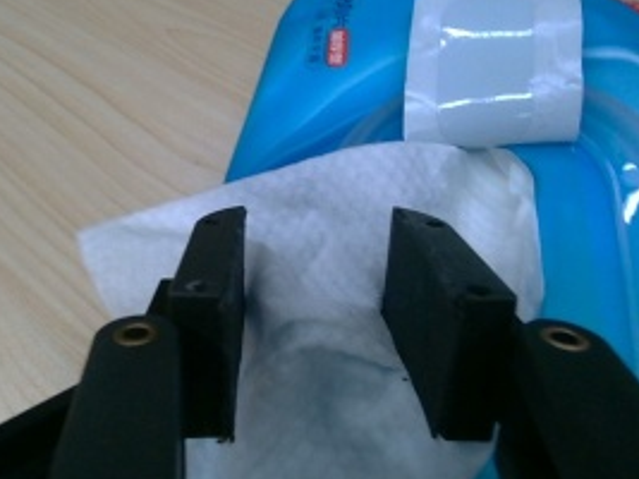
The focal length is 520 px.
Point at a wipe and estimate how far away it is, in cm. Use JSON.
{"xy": [491, 94], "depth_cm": 11.5}
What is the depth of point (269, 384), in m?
0.091
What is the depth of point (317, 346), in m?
0.093
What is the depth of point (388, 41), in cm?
13.1
